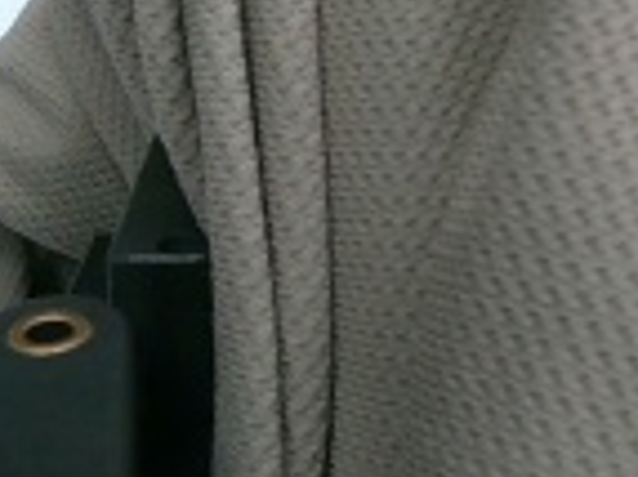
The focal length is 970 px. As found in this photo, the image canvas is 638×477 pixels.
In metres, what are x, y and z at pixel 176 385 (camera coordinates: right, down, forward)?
(-0.012, 0.012, 0.080)

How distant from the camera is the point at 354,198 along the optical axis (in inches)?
2.91

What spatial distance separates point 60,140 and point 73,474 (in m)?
0.053

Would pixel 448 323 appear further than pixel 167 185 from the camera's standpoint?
No

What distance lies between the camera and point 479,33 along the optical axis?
0.070 meters

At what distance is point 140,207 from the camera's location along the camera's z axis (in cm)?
8.5

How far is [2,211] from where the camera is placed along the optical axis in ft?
0.356

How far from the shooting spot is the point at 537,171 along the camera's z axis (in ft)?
0.200

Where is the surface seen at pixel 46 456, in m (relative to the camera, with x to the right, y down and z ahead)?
(-0.017, 0.014, 0.062)

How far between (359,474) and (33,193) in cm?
5.3

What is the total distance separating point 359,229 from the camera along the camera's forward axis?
0.074 metres

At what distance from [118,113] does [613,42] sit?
54 millimetres

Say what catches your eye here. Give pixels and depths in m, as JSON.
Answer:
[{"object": "cloth", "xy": [533, 198], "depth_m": 0.061}]

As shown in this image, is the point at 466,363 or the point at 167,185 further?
the point at 167,185

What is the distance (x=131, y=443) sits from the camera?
6.5 centimetres

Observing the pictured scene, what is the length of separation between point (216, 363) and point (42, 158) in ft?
0.136

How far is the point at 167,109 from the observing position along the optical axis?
0.265ft
